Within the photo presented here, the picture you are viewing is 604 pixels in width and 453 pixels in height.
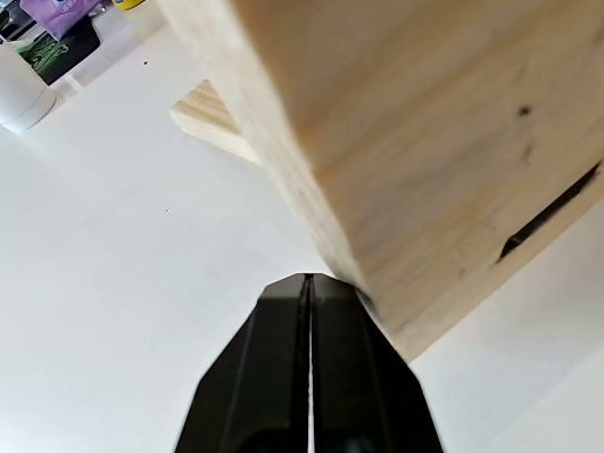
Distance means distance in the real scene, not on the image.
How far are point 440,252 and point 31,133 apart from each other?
1.536 feet

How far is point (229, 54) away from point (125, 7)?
1.907ft

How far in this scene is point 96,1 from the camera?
1.832 ft

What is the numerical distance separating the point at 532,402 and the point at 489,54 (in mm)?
100

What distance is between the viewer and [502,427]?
101 mm

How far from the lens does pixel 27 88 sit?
1.354 ft

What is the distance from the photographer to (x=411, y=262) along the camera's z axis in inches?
3.03

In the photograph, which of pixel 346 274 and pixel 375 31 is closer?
pixel 375 31

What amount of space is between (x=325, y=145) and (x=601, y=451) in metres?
0.117

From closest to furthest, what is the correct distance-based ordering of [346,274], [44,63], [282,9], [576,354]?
[282,9]
[346,274]
[576,354]
[44,63]

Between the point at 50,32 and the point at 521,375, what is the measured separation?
2.379 ft

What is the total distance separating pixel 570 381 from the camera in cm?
10.2

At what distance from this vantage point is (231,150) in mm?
229

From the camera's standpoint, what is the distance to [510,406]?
103 millimetres

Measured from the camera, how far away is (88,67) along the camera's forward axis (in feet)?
1.469

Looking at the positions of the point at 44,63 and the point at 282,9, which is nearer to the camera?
the point at 282,9

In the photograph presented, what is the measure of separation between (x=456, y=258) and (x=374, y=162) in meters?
0.039

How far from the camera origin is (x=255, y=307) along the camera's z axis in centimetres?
7.4

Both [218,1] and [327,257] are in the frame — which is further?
[327,257]

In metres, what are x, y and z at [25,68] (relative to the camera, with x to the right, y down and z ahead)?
(-0.317, -0.179, 0.417)

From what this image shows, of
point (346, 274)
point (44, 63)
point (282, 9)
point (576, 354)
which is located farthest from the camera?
point (44, 63)

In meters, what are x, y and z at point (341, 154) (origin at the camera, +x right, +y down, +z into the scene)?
(0.007, -0.012, 0.060)

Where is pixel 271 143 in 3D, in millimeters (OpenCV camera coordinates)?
(-6, -15, 66)
